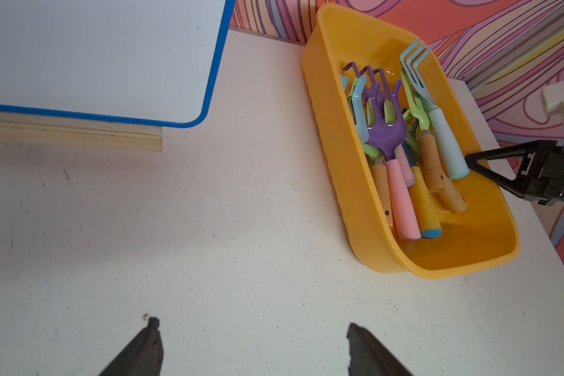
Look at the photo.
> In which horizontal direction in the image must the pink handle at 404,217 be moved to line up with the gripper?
Left
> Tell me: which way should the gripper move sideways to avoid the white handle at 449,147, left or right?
Left
